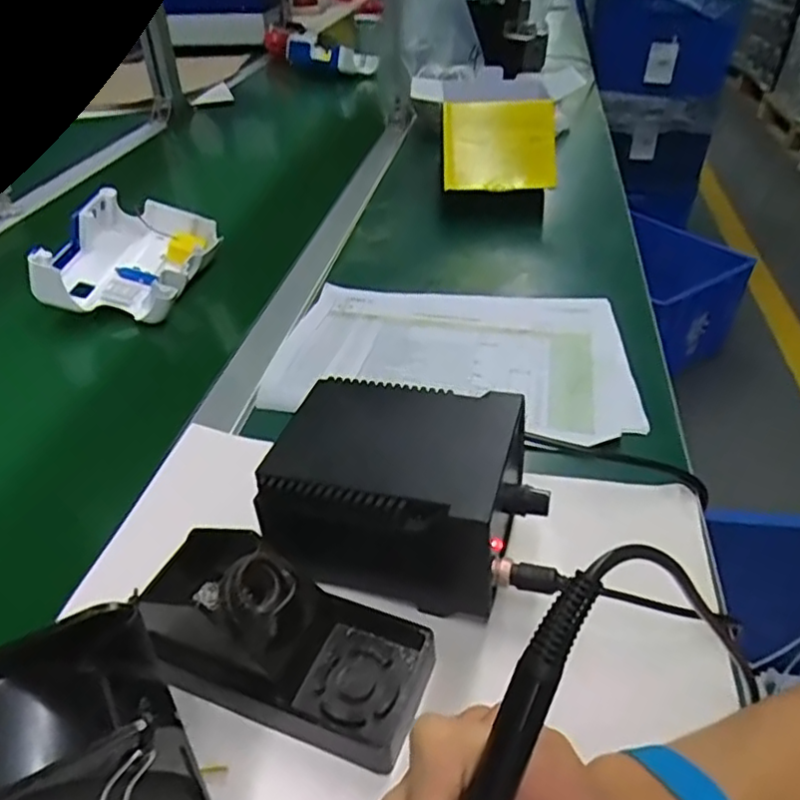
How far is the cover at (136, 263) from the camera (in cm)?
70.9
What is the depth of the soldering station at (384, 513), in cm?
41.5
